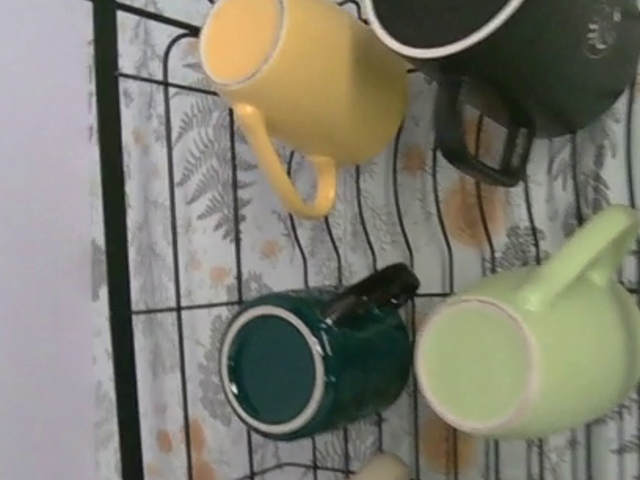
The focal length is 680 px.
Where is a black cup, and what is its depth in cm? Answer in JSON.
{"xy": [515, 14], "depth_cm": 24.0}
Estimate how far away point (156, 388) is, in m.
0.603
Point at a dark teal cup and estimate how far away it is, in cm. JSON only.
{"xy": [309, 361], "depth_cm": 35.6}
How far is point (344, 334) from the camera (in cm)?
36.3
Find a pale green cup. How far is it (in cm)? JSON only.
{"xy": [537, 353], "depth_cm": 26.7}
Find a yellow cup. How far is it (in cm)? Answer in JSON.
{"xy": [309, 69], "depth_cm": 33.2}
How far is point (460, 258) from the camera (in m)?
0.417
